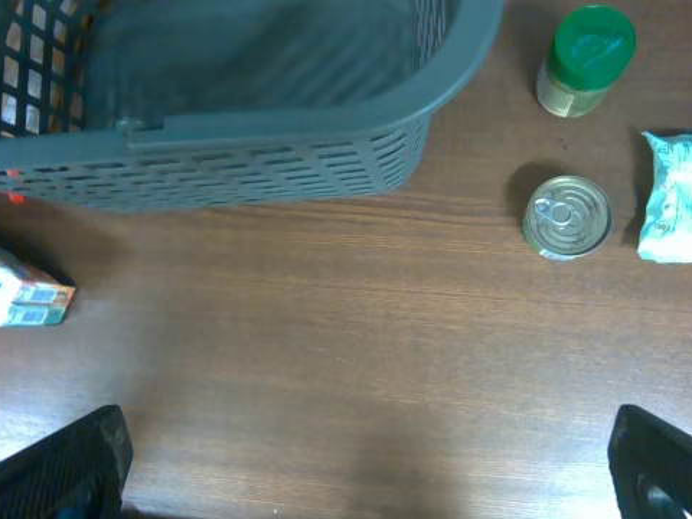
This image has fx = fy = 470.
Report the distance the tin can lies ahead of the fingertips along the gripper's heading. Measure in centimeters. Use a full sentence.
The remaining forward travel before the fingers are even with the tin can is 33.6 centimeters.
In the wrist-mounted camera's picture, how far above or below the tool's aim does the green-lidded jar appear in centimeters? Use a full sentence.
The TCP, moving up or down in the tool frame to center on the green-lidded jar, needs to go 6.2 centimeters up.
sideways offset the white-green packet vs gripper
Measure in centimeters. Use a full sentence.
Measured sideways from the fingers, the position of the white-green packet is 28.4 centimeters right.
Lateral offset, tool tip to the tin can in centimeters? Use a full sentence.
The lateral shift required before the jaws line up with the tin can is 17.9 centimeters right.
